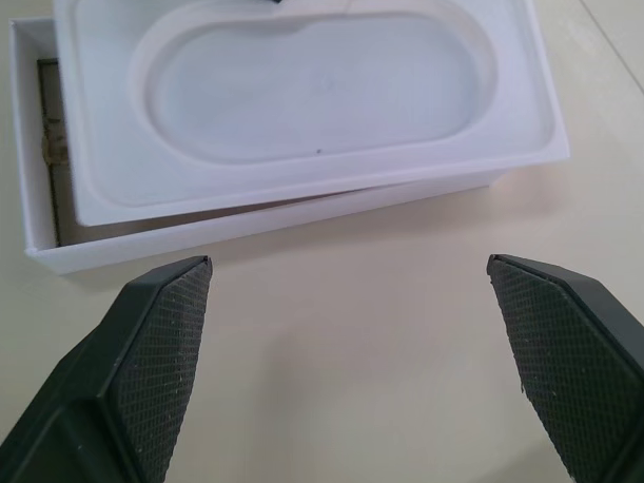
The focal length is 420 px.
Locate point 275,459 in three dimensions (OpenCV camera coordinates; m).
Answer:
(-0.014, 0.064, 0.121)

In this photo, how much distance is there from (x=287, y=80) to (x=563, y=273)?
0.107m

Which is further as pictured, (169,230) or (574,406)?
(169,230)

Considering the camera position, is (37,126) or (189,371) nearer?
(189,371)

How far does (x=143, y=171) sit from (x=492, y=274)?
0.102 m

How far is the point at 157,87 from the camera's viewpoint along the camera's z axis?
0.135 metres

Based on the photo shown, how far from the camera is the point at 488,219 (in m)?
0.181

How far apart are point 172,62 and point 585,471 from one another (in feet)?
0.494

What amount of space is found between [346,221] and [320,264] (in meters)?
0.021

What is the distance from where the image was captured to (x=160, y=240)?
135 millimetres

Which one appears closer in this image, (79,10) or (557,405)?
(557,405)

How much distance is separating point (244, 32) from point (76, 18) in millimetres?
53

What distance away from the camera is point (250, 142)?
13.7 cm

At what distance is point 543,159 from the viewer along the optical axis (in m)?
0.153

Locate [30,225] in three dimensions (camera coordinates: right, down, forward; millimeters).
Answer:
(-93, -5, 130)

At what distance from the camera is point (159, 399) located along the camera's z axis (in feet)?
0.221

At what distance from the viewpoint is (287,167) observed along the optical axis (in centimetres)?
13.3

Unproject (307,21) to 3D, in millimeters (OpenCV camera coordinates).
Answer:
(-5, -79, 148)

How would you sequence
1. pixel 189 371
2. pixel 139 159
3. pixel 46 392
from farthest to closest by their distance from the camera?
pixel 139 159, pixel 189 371, pixel 46 392

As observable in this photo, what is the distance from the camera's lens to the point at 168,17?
134mm

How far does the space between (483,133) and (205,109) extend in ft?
0.323

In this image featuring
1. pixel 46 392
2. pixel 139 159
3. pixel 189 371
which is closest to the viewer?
pixel 46 392

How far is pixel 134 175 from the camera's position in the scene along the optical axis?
0.407ft
